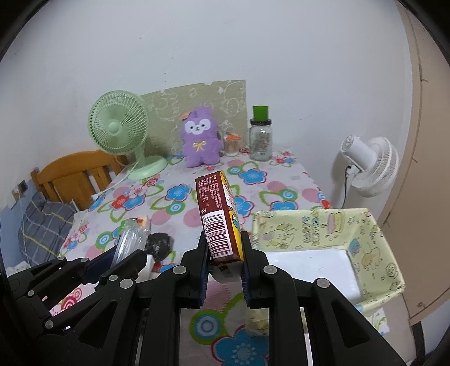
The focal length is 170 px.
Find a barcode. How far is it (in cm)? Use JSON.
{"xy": [214, 224], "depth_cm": 10.1}
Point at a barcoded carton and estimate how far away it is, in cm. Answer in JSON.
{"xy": [214, 197], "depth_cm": 11.4}
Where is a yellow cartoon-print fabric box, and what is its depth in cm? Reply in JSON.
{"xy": [353, 230], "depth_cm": 22.8}
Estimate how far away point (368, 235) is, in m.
0.192
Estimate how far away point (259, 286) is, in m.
0.071
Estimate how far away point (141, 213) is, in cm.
41.2
